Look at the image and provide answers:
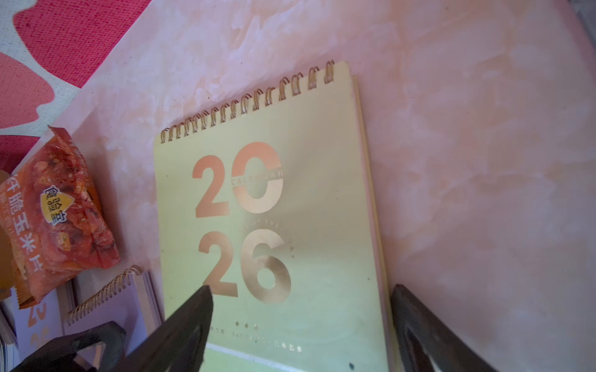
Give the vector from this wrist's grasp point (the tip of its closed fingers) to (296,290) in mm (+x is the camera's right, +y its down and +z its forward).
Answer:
(-2, 4, 16)

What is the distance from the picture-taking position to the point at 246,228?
0.128 meters

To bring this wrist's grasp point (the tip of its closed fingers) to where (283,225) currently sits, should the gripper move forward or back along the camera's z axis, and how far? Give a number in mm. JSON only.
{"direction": "forward", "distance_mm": 20}

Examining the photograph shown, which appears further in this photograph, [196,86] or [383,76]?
[196,86]

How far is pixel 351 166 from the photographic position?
0.331 ft

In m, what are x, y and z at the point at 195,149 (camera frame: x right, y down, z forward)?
(-0.076, -0.021, 0.152)

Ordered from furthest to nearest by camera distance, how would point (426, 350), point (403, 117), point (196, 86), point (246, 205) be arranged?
point (196, 86), point (246, 205), point (403, 117), point (426, 350)

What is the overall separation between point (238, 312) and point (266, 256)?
0.041 metres

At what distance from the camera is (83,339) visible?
158 mm

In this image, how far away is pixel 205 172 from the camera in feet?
0.483

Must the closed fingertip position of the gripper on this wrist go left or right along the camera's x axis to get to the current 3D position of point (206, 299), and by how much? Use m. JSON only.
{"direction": "left", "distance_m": 0.042}

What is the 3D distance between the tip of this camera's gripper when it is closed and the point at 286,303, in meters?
0.024

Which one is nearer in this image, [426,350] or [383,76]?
[426,350]

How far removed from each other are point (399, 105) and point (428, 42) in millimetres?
28

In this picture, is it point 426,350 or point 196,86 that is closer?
point 426,350

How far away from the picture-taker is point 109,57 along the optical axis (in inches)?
8.36

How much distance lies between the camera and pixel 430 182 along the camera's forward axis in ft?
0.305

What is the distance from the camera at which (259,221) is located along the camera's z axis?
4.87 inches

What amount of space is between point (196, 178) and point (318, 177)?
0.314 ft

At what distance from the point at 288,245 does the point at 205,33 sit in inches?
6.10

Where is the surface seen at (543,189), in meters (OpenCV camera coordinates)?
(0.091, 0.003, 0.078)

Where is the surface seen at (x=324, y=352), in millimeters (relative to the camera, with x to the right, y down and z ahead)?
(13, 79, 102)

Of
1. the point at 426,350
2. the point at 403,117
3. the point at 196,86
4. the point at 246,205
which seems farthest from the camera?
the point at 196,86

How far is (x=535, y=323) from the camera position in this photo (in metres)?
0.079

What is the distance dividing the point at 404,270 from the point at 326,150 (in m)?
0.065

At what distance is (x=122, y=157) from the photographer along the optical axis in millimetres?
196

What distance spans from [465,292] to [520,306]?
1.7 centimetres
